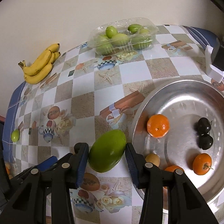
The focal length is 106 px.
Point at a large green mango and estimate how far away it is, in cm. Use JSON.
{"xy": [107, 153], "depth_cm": 10.5}
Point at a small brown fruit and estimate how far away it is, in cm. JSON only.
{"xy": [152, 159], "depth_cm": 14.0}
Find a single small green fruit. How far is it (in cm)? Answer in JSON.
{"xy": [15, 135], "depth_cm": 31.0}
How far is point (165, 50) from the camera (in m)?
0.203
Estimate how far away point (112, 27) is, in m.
0.239
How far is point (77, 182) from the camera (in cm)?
6.4
